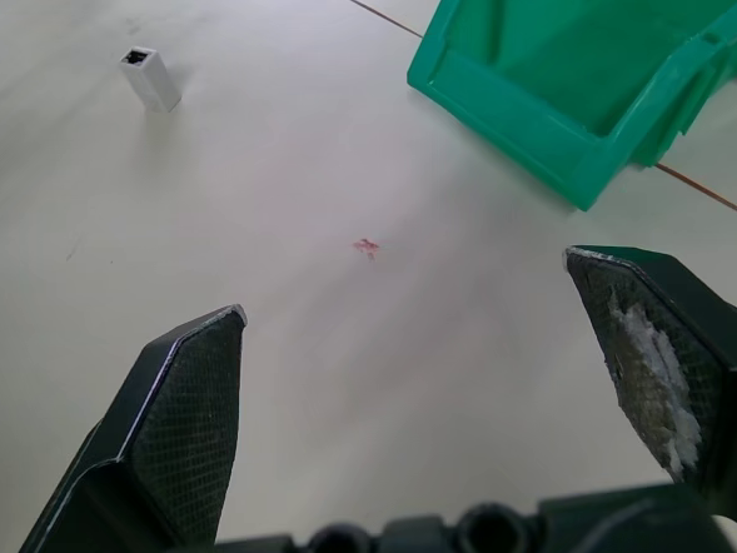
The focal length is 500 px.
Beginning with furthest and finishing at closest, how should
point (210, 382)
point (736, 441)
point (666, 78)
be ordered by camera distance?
point (666, 78)
point (210, 382)
point (736, 441)

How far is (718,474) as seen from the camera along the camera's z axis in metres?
0.06

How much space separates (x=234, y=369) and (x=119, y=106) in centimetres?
29.7

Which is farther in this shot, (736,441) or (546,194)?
(546,194)

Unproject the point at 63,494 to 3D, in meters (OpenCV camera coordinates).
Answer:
(-0.035, 0.025, 0.056)

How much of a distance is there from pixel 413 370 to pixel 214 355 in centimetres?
13.0

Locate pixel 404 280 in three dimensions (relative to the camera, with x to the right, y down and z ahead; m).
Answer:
(0.017, 0.002, 0.230)

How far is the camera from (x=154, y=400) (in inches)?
2.62

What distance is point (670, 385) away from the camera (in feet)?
0.23

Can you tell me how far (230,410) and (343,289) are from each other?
0.15 meters

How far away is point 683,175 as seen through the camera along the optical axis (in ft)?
0.78

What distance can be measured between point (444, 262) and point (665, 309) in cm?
16.5

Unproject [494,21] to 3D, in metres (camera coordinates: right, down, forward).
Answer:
(0.064, -0.129, 0.248)

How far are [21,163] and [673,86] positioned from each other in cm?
36.2

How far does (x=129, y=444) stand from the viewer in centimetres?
6.0

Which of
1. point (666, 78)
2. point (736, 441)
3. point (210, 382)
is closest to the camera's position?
point (736, 441)

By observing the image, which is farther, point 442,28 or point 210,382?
point 442,28

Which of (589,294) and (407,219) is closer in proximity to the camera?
(589,294)

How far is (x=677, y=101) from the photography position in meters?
0.21

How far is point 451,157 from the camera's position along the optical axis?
0.862ft

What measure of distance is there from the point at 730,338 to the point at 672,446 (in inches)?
0.72

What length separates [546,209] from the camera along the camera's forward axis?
0.24 m

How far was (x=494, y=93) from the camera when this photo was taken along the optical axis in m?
0.23
